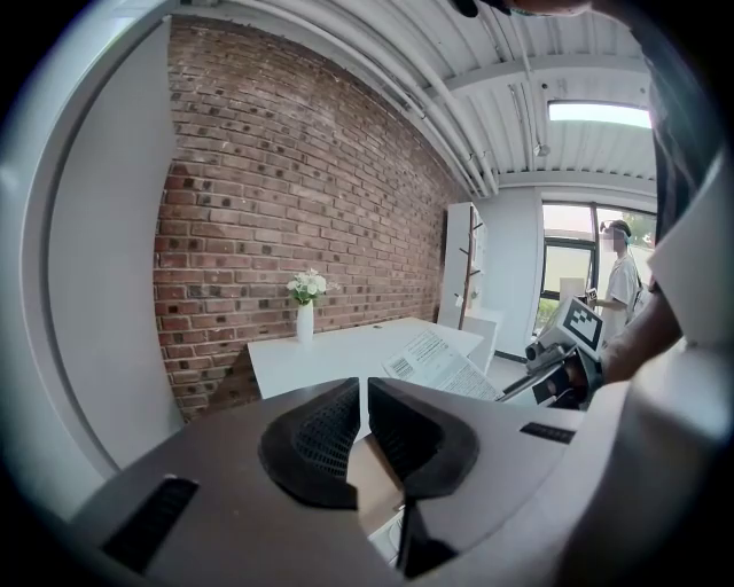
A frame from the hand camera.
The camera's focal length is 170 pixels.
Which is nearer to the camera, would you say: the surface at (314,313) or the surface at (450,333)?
The surface at (314,313).
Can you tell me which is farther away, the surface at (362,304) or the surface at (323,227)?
The surface at (362,304).
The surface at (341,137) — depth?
Approx. 76.8 cm.
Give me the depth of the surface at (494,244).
Approx. 223.4 cm.
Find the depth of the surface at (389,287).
Approx. 122.6 cm.
